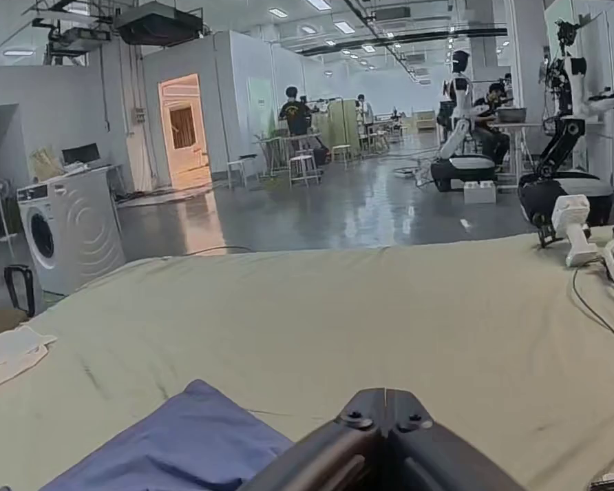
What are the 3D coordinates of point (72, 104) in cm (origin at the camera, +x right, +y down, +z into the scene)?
(-476.2, -262.1, 664.8)

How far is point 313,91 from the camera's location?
728.5 centimetres

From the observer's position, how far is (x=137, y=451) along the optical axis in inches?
20.50

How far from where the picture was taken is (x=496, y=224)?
2.737m

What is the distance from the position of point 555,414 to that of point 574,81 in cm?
246.8

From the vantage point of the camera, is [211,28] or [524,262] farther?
[211,28]

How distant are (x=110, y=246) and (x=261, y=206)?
2.259 meters

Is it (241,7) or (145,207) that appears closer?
(145,207)

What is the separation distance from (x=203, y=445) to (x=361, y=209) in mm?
3530

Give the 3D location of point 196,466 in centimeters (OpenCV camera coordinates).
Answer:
(-16.5, 30.3, 48.4)

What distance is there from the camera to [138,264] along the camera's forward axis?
1518 mm

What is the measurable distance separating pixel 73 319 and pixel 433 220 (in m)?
2.752

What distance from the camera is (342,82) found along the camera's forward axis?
280.36 inches

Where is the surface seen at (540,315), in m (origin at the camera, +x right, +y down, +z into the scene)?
(0.459, 0.147, 0.678)

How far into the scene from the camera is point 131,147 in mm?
7242

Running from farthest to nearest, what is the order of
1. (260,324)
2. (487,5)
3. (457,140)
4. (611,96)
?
1. (487,5)
2. (457,140)
3. (611,96)
4. (260,324)

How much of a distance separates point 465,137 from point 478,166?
0.415m

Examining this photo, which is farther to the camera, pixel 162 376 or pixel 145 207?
pixel 145 207

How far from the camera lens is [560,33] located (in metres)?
2.090

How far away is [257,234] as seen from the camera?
3.652 metres

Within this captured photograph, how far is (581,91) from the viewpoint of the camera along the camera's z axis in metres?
1.992

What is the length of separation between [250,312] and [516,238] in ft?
2.715

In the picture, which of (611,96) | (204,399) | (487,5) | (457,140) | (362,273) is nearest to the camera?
(204,399)
